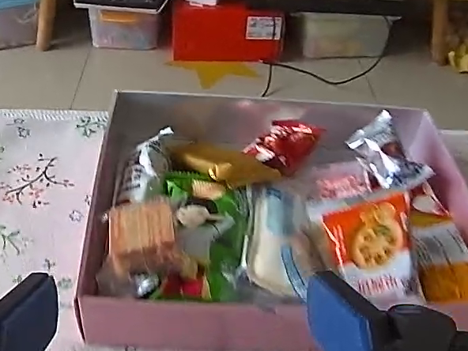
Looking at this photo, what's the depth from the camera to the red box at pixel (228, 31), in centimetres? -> Along the camera's viewing axis, the red box at pixel (228, 31) is 118.8 cm out.
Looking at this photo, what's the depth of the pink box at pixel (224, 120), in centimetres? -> Along the camera's viewing axis, the pink box at pixel (224, 120) is 46.2 cm out.
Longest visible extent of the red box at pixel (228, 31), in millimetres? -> End to end, the red box at pixel (228, 31) spans about 230 mm.
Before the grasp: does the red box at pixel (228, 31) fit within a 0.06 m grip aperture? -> No.
